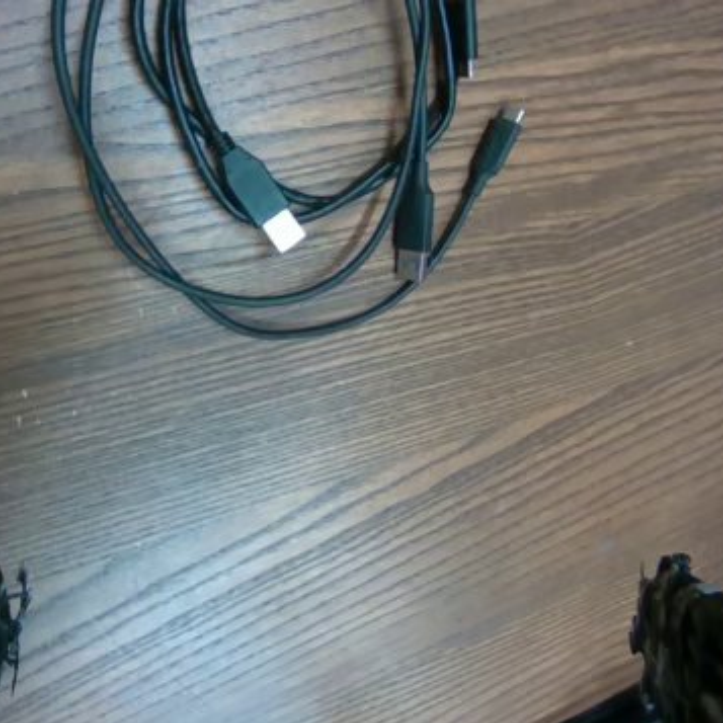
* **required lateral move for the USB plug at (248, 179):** Left.
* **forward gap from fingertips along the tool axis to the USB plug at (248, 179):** 7 in.
